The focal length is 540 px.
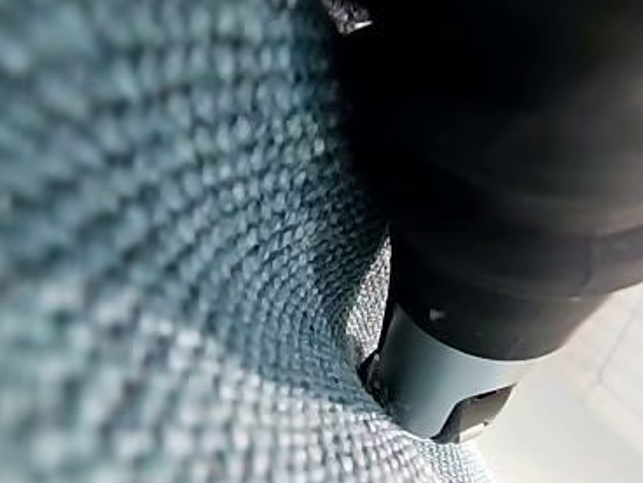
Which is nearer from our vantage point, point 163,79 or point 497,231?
point 163,79

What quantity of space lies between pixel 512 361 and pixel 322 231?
1.34 inches

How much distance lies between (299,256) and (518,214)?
2.6 centimetres

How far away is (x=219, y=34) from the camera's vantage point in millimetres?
48

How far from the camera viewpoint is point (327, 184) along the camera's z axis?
0.07 m

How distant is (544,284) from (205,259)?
4.5cm

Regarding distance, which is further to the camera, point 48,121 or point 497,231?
point 497,231

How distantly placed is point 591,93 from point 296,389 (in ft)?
0.14

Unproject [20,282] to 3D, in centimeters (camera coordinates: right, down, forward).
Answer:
(-2.1, 0.3, 3.7)

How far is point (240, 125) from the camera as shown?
0.171 feet

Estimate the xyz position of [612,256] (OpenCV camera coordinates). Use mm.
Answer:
(34, 2, 70)

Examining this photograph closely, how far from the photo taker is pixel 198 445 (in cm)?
4.6

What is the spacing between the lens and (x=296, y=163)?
6.0 cm

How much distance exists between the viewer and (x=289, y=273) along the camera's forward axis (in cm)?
6.6

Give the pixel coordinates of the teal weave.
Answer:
[37,378]

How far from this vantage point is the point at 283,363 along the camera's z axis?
0.200 ft

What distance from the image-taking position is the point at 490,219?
0.07m
